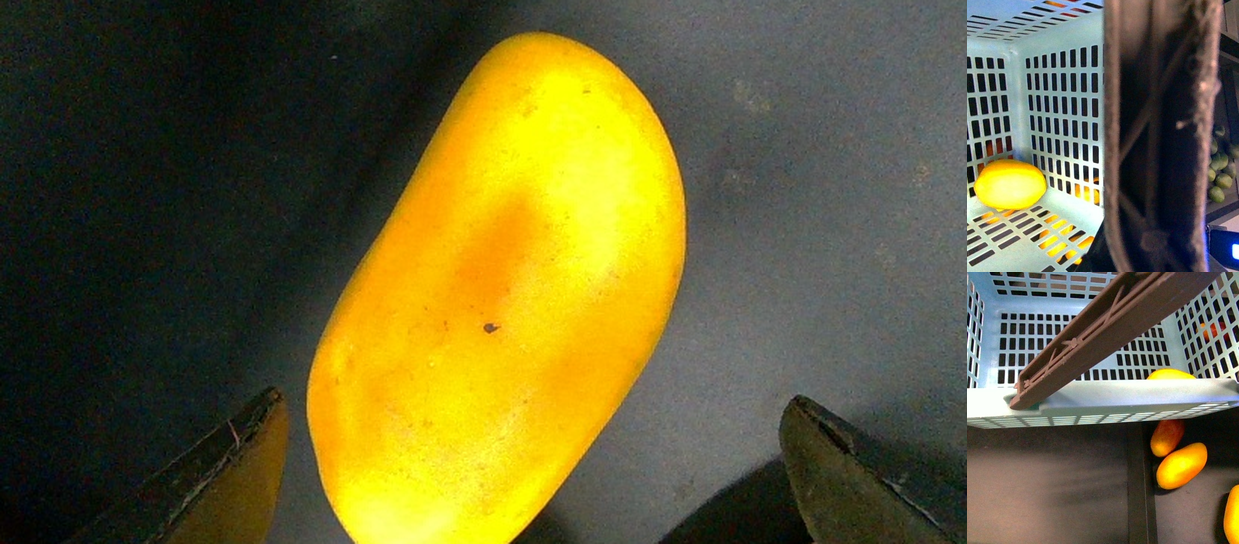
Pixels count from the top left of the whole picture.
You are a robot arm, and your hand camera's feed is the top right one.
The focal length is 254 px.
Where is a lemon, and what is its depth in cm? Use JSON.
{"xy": [1011, 183], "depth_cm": 27.9}
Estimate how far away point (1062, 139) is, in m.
0.296
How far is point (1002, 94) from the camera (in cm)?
31.2
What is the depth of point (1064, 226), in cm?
27.9
